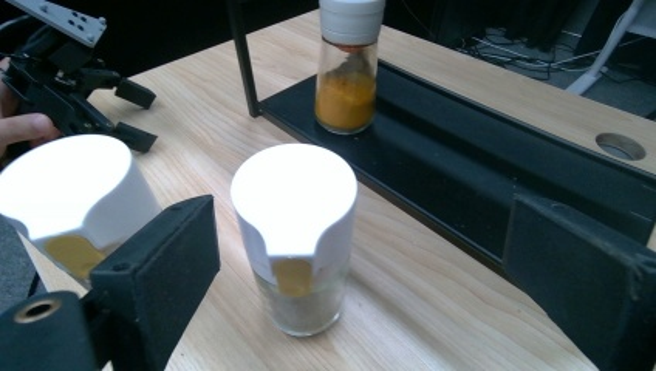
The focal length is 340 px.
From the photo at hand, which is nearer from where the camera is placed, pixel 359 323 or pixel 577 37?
pixel 359 323

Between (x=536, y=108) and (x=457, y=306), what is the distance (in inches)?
12.62

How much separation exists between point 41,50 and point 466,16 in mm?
1934

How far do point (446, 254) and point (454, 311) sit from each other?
50mm

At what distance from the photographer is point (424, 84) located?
441 millimetres

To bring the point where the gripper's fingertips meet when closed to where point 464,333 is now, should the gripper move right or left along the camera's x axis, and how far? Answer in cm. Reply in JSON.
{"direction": "right", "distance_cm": 9.0}

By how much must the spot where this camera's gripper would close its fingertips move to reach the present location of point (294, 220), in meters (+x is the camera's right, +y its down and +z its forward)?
(-0.023, 0.006, 0.031)

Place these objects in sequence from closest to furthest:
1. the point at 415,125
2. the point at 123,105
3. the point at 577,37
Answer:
1. the point at 415,125
2. the point at 123,105
3. the point at 577,37

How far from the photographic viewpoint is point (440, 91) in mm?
431

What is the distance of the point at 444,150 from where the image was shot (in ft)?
1.16

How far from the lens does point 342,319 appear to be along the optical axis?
0.804 ft

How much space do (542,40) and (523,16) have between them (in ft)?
0.59

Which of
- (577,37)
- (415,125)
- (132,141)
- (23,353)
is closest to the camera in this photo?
(23,353)

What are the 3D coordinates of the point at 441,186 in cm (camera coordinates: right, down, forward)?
(10.9, 0.0, 31.9)

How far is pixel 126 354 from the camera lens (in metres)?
0.06

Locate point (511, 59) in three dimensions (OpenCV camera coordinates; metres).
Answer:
(1.018, -0.702, 1.838)

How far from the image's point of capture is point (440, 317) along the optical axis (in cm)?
24.6

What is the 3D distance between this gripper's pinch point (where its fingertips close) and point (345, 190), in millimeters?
44

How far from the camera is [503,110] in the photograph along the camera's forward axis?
1.423 ft

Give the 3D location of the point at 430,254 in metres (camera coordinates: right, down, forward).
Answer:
(0.088, 0.057, 0.283)

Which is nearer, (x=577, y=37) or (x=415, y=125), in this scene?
(x=415, y=125)

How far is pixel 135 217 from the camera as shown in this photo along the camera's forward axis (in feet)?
0.57

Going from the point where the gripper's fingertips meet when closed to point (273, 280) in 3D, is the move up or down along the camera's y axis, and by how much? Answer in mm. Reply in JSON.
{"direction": "down", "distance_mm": 37}

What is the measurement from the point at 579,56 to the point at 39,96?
2267 mm

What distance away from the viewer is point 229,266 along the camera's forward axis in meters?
0.27

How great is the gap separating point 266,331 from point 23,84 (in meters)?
0.31

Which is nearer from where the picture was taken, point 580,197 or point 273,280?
point 273,280
